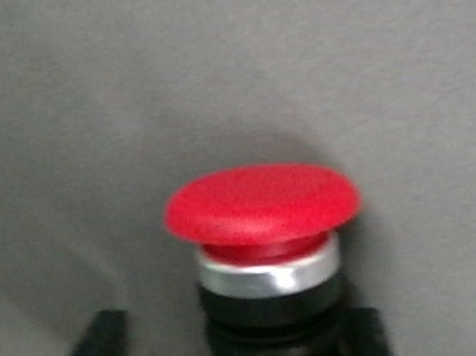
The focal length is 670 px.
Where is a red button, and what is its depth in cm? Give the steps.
Location: (255, 215)
Edges: (167, 223), (357, 204)
Size in pixels = sqrt((357 - 167)^2 + (223 - 204)^2) = 191 px
Actual size ≈ 3.8 cm
Distance from the camera = focal length * actual size / size in pixels = 670 * 3.8 / 191 = 13.3 cm
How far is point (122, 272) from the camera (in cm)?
16.0
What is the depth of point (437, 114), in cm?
14.9
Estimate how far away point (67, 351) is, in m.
0.165
